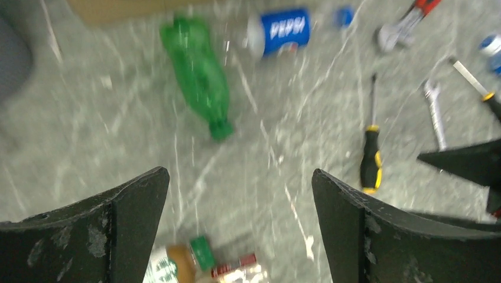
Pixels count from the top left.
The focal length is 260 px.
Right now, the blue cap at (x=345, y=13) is 369 mm from the gripper tips.
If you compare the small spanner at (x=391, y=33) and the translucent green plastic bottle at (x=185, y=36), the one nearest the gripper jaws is the translucent green plastic bottle.
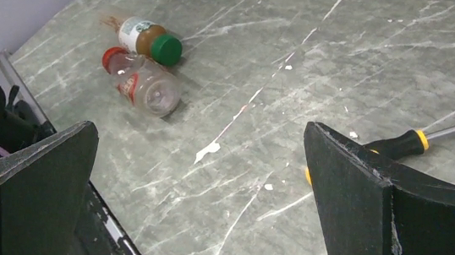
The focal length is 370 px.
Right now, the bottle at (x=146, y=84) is 276 mm from the gripper tips.
